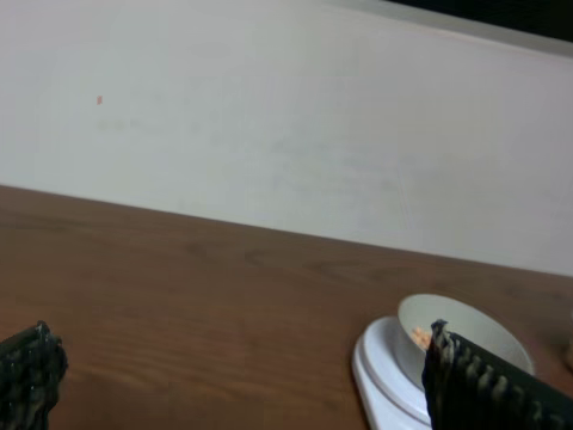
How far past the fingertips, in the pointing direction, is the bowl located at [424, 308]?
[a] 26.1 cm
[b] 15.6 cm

a

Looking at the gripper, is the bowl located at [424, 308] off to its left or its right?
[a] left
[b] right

b

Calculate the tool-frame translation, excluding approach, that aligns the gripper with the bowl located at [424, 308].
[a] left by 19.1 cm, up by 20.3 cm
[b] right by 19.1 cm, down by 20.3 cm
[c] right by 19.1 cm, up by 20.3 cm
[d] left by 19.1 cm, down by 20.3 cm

b

